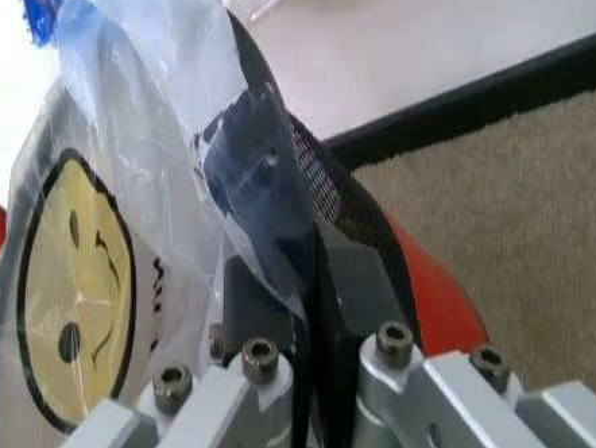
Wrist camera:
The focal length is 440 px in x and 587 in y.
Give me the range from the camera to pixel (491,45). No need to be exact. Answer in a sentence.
As far as I can tell, pixel (491,45) is 18 in from the camera.
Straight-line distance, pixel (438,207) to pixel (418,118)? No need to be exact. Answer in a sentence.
Taking depth into account, pixel (438,207) and pixel (418,118) are 3 in apart.
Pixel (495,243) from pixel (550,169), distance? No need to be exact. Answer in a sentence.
Measured in 3D, the distance from pixel (495,243) to pixel (550,169) is 3 in.
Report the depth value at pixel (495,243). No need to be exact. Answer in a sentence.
The estimated depth of pixel (495,243) from the camera is 18 in.
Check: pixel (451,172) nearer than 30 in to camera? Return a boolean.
True
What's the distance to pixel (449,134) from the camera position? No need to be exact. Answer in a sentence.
Pixel (449,134) is at a depth of 21 in.
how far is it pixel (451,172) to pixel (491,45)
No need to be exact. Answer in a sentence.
The vector from pixel (451,172) to pixel (491,45) has a length of 4 in.
